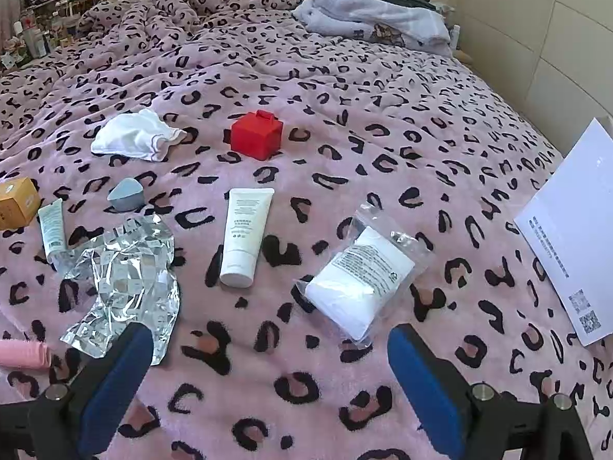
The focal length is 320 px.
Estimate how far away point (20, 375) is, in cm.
20.9
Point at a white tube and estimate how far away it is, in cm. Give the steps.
Location: (247, 202)
Endpoints: (225, 234), (261, 238)
Apparent size = sqrt((261 - 225)^2 + (238 - 234)^2) = 36 px
Physical size ≈ 3.3 cm
Depth = focal length * physical size / apparent size = 320 * 3.3 / 36 = 29.3 cm
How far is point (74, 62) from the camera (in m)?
0.728
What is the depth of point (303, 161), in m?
0.382
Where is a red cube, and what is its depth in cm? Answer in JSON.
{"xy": [258, 132], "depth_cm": 36.9}
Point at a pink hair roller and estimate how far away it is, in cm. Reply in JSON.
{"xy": [28, 355], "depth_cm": 20.5}
